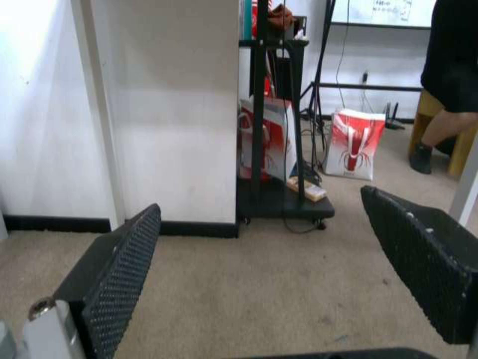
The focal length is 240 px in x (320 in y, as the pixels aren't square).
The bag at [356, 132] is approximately 27 cm in width.
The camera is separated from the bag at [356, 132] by 143 cm.
